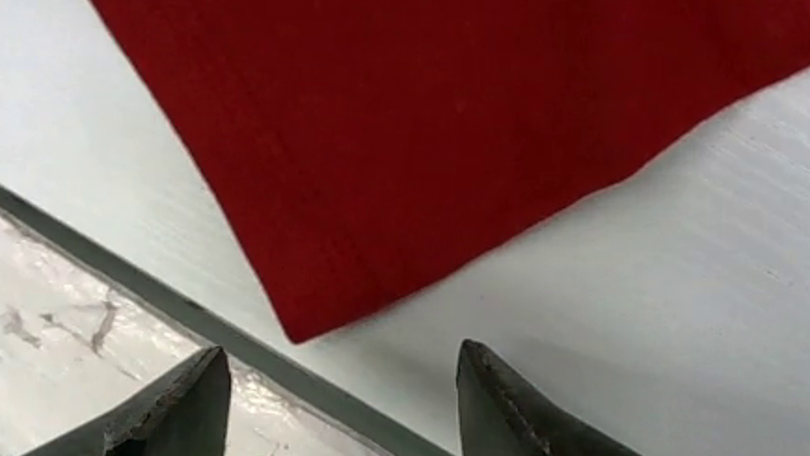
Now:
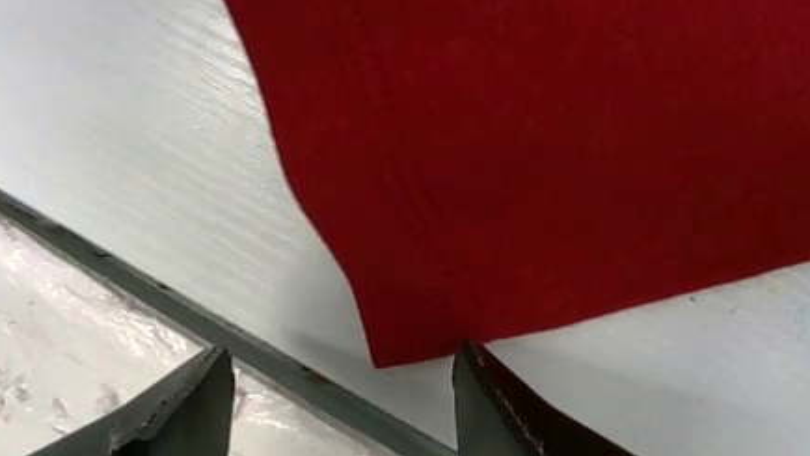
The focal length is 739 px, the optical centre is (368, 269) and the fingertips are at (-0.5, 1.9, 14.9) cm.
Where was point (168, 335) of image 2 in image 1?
[52, 257]
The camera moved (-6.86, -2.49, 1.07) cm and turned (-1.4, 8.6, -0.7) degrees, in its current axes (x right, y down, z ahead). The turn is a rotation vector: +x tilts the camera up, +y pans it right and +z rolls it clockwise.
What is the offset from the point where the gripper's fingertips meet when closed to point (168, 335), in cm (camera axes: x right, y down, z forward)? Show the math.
Same point in image 1: (52, 257)
Lens distortion: small
With the camera's turn undone = (52, 257) rotated by (1.4, -8.6, 0.7) degrees = (-89, 232)
Disparity in x = -89 - 168 = -257 px
Pixels from centre = -89 - 368 = -457 px
Depth = (focal length × move right - pixels from centre × move ahead) / disparity = (739 × (-6.86) - (-457) × 1.07) / (-257) = (-5069.54 - (-488.99)) / (-257) = -4580.55 / (-257) = 17.8 cm
Right of the camera = (x - centre x) × depth / focal length = (168 - 368) × 17.8 / 739 = -4.8 cm
Down from the camera = (y - centre y) × depth / focal length = (335 - 269) × 17.8 / 739 = 1.6 cm
From the fingertips = (right, down, depth) - fingertips = (-4.8, 1.6, 17.8) - (-0.5, 1.9, 14.9) = (-4.3, -0.3, 2.9) cm
Between the fingers? no
